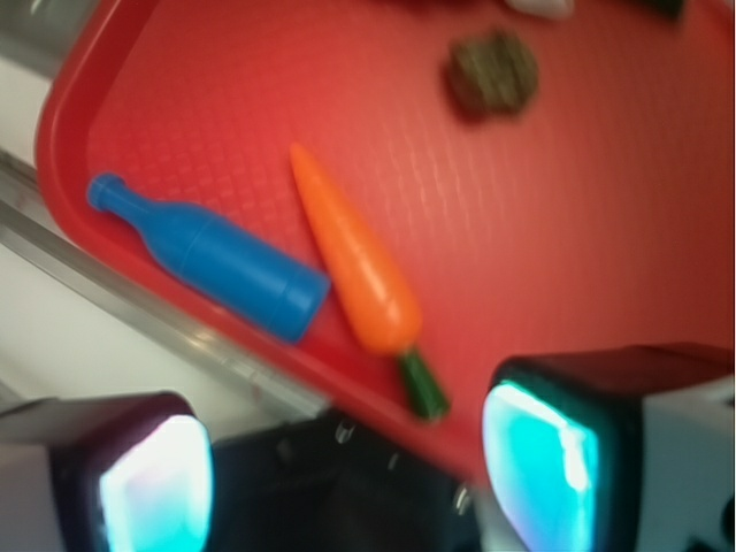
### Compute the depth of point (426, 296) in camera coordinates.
0.172m

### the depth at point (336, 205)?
0.153m

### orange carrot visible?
yes

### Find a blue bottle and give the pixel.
(213, 261)

